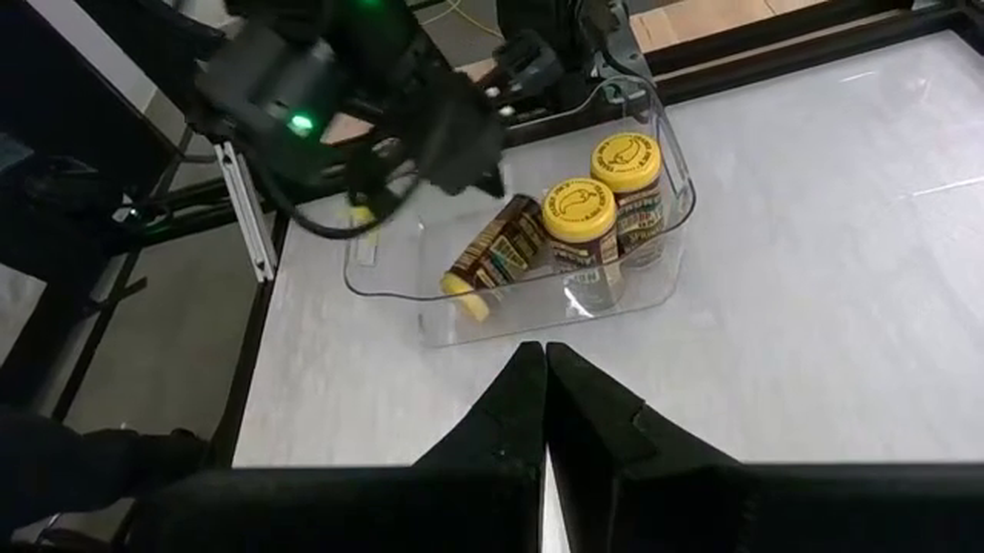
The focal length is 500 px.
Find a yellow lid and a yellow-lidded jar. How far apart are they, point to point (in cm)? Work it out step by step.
Yellow lid: pixel (626, 158), depth ≈ 36.1 cm
Yellow-lidded jar: pixel (578, 201), depth ≈ 35.0 cm
Difference in the image plane ≈ 4.9 cm
Depth difference = 36.1 - 35.0 = 1.1 cm
Straight-line distance = sqrt(difference in the image plane^2 + depth difference^2) = sqrt(4.9^2 + 1.1^2) = 5.0 cm
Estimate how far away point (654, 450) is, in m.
0.062
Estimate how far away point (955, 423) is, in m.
0.301
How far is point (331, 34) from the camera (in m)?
0.266
